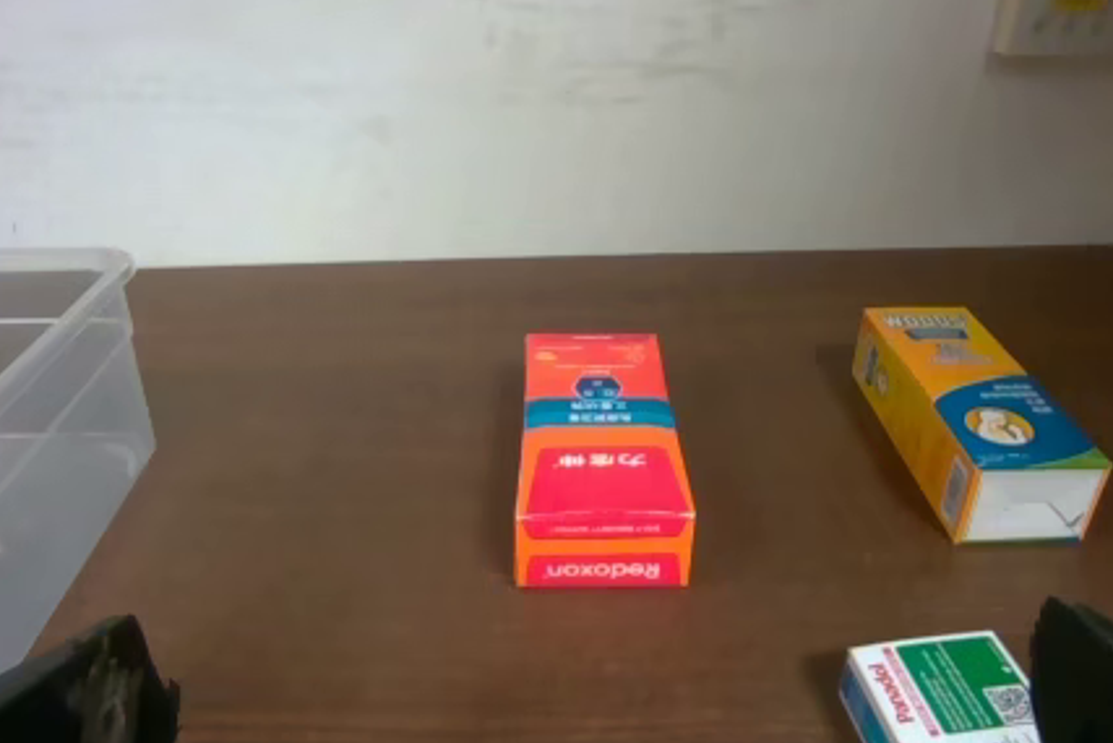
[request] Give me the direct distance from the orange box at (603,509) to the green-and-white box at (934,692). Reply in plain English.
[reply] roughly 12.6cm
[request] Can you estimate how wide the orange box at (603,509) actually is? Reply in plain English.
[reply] About 6.5cm across.
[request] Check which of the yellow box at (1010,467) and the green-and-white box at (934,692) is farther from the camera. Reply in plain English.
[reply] The more distant is the yellow box.
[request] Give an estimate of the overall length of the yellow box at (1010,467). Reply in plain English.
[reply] 14.4cm.
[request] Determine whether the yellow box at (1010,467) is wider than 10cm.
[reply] nope
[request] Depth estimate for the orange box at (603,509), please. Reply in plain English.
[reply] About 32.2cm.
